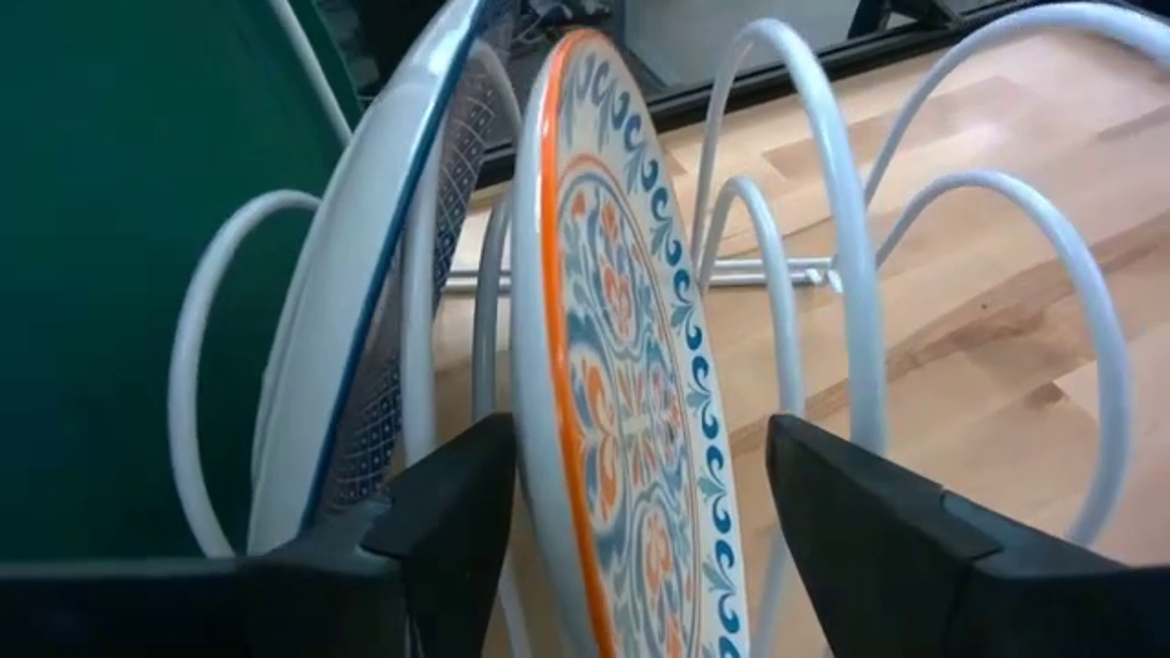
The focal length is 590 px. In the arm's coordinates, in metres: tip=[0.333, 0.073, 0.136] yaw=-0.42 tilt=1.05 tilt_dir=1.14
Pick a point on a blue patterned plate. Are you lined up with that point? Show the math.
Blue patterned plate: pixel (624, 275)
Going straight down, the gripper lands at: (614, 636)
Offset right in the picture ≈ -0.001 m
Offset up in the picture ≈ 0.060 m
Picture right, in the arm's axes = (cos(yaw), sin(yaw)) = (cos(-0.42), sin(-0.42)) = (0.913, -0.408)
Picture up, in the arm's axes = (-sin(yaw), cos(yaw)) = (0.408, 0.913)
Move = offset right × picture right + offset up × picture up = -0.001 × (0.913, -0.408) + 0.060 × (0.408, 0.913) = (0.024, 0.055) m
Target = tip + move = (0.333, 0.073) + (0.024, 0.055) = (0.357, 0.128) m
Length of the move = √(0.024² + 0.055²) = 0.060 m
Lined up (within 0.02 m)? 0.060 ≥ 0.02, so no
